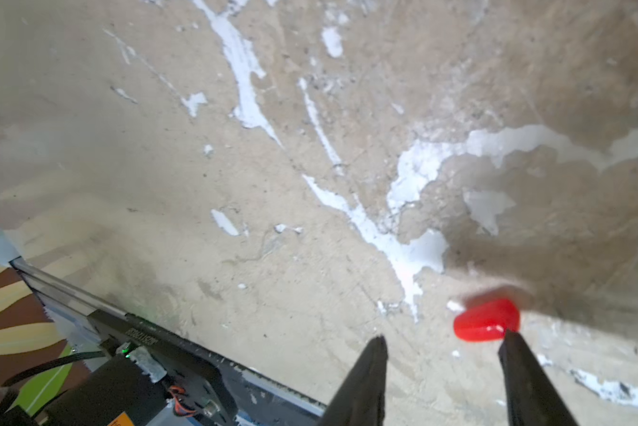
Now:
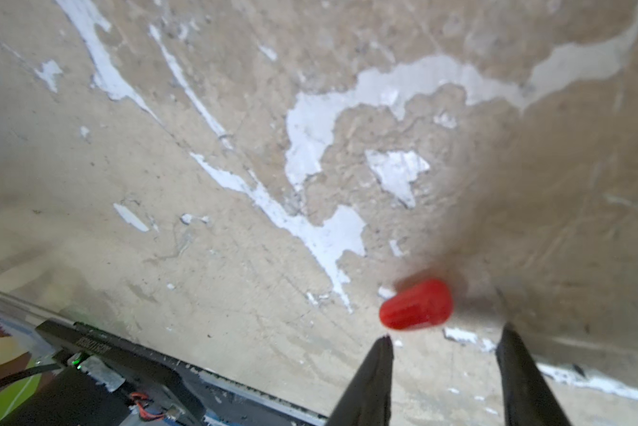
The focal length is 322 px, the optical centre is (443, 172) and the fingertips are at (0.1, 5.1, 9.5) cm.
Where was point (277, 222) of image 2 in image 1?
[367, 237]
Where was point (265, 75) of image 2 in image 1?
[390, 124]
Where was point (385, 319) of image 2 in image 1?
[450, 330]
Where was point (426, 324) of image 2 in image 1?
[487, 337]
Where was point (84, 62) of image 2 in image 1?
[230, 97]
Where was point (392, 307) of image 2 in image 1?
[458, 320]
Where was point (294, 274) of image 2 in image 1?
[370, 283]
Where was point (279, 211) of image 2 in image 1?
[372, 228]
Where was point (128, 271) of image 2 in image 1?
[203, 269]
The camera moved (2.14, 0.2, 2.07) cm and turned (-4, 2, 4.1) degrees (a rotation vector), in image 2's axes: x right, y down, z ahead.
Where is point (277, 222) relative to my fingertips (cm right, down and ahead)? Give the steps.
Match in image 1: (367, 237)
Lens distortion: small
Without the rotation = (367, 237) rotated by (4, -2, -4.1) degrees = (360, 220)
Parallax in x = 360 - 277 = 83 px
Pixels from centre = 360 - 443 = -83 px
Depth = (focal length * move right - pixels from centre * move ahead) / parallax = (322 * 2.14 - (-83) * 2.07) / 83 = (689.08 - (-171.81)) / 83 = 860.89 / 83 = 10.4 cm
Right of the camera = (x - centre x) * depth / focal length = (277 - 443) * 10.4 / 322 = -5.4 cm
Down from the camera = (y - centre y) * depth / focal length = (222 - 172) * 10.4 / 322 = 1.6 cm
Offset = (right, down, depth) - fingertips = (-5.4, 1.6, 10.4) - (0.1, 5.1, 9.5) = (-5.5, -3.5, 0.9) cm
Between the fingers? no
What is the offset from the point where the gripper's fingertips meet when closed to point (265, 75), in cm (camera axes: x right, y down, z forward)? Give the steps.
Match in image 1: (390, 124)
Lens distortion: small
Without the rotation = (390, 124) rotated by (4, -2, -4.1) degrees = (373, 105)
Parallax in x = 373 - 265 = 108 px
Pixels from centre = 373 - 443 = -70 px
Depth = (focal length * move right - pixels from centre * move ahead) / parallax = (322 * 2.14 - (-70) * 2.07) / 108 = (689.08 - (-144.9)) / 108 = 833.98 / 108 = 7.7 cm
Right of the camera = (x - centre x) * depth / focal length = (265 - 443) * 7.7 / 322 = -4.3 cm
Down from the camera = (y - centre y) * depth / focal length = (75 - 172) * 7.7 / 322 = -2.3 cm
Offset = (right, down, depth) - fingertips = (-4.3, -2.3, 7.7) - (0.1, 5.1, 9.5) = (-4.4, -7.4, -1.8) cm
Between the fingers? no
